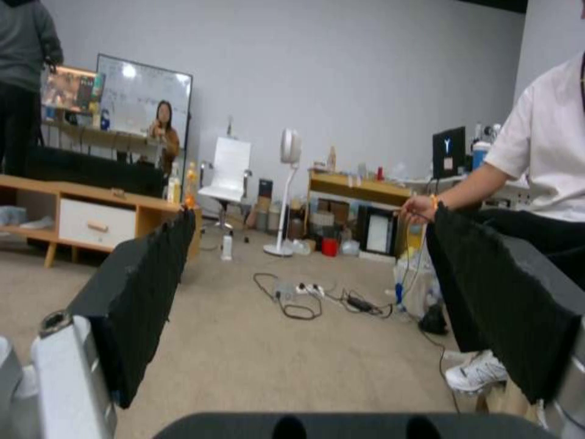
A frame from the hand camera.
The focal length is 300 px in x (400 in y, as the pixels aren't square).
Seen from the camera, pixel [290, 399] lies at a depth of 1.09 meters.
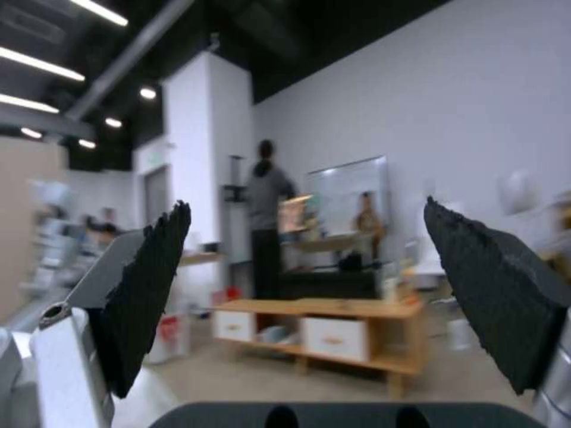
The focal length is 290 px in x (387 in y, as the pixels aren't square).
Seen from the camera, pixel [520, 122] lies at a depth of 3.74 meters.
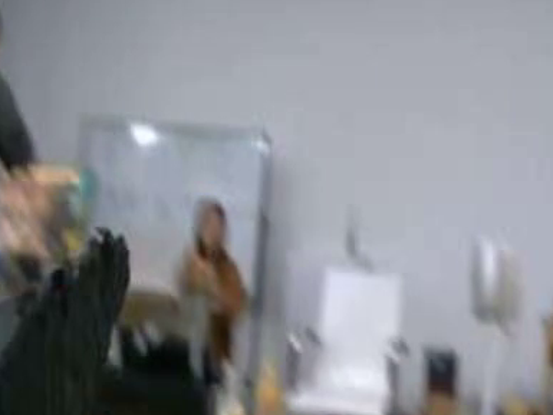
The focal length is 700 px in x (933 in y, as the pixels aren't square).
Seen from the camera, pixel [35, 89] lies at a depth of 5.66 meters.
